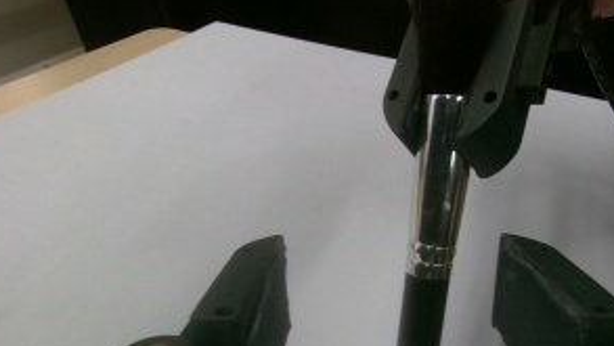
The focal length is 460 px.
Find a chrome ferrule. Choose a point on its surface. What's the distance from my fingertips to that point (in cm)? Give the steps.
Where the fingertips would meet: pixel (386, 271), depth ≈ 11.4 cm
Chrome ferrule: pixel (441, 181), depth ≈ 11.0 cm
Forward = object depth - fingertip depth = 11.0 - 11.4 = -0.4 cm
Right of the fingertips ≈ 1.3 cm
Down from the fingertips ≈ -2.2 cm
Distance = √(forward² + right² + down²) = √((-0.4)² + 1.3² + (-2.2)²) = 2.6 cm
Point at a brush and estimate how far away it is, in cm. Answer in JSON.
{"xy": [453, 13], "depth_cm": 10.9}
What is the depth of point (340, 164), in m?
0.34
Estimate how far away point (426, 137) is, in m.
0.11
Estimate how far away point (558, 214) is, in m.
0.30
